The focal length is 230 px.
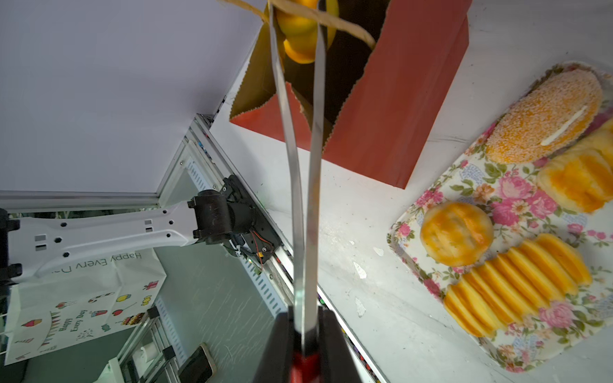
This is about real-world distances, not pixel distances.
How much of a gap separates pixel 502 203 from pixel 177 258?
736 mm

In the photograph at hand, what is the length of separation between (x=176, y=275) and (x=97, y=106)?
0.432 m

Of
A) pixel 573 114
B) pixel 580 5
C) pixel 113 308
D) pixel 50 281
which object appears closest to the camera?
pixel 573 114

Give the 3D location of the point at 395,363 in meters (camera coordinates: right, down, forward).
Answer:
(0.139, 0.250, 0.365)

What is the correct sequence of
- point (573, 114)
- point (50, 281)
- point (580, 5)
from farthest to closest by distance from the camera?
point (50, 281)
point (580, 5)
point (573, 114)

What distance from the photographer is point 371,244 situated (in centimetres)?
38.9

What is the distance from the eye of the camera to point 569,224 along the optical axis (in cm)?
27.4

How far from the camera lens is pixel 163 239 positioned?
0.346 m

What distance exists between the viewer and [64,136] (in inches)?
18.75

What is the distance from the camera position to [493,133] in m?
0.288

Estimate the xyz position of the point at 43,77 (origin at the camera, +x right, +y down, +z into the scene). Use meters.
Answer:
(-0.459, -0.185, 0.400)

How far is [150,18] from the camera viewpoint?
446mm

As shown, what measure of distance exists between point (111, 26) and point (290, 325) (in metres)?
0.578

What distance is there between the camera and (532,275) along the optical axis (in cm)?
25.7

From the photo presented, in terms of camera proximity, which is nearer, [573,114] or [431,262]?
[573,114]

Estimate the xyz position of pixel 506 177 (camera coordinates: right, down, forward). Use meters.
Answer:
(0.257, -0.016, 0.303)

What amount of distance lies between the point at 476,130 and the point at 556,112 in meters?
0.081

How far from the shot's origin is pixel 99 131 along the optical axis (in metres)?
0.512

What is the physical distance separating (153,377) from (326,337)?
85.9 centimetres

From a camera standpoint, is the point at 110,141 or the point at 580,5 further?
the point at 110,141

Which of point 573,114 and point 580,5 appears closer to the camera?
point 573,114

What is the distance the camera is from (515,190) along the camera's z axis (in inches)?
11.73

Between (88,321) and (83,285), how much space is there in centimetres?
11.5
